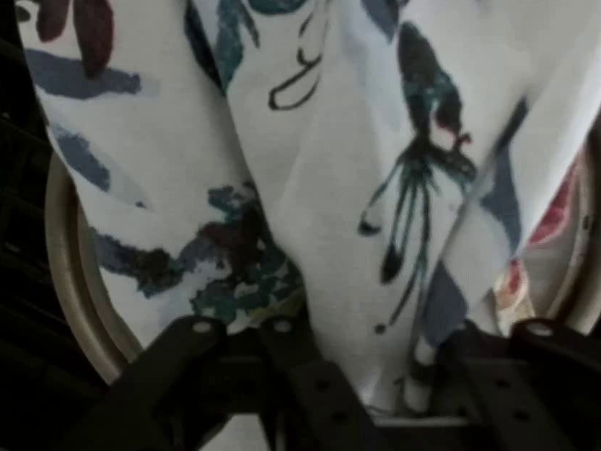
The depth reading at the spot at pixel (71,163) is 139 millimetres.
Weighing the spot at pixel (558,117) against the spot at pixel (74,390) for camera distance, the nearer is the spot at pixel (558,117).
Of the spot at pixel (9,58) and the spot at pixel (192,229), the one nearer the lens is the spot at pixel (192,229).
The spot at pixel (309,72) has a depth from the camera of 122 millimetres.
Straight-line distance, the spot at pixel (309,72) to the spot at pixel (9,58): 294 millimetres.
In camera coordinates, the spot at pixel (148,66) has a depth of 133 millimetres.
